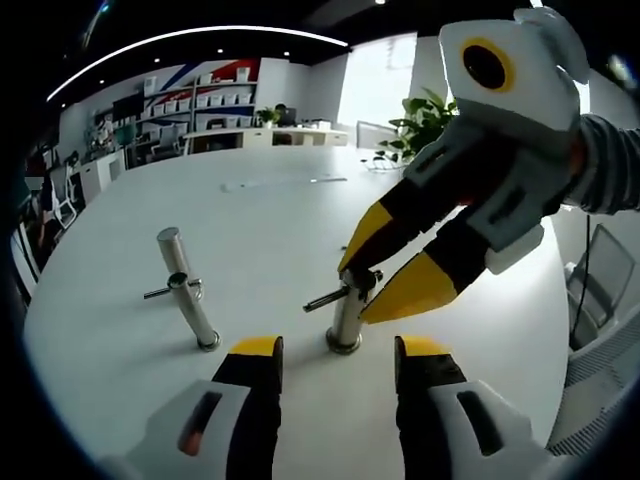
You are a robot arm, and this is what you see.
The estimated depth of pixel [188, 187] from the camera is 37.3 cm.
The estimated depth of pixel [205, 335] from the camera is 11.2 cm.
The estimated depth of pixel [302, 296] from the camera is 17.9 cm.
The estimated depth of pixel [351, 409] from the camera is 10.1 cm.
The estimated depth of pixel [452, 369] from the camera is 6.8 cm.
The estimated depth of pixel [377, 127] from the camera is 155.9 cm.
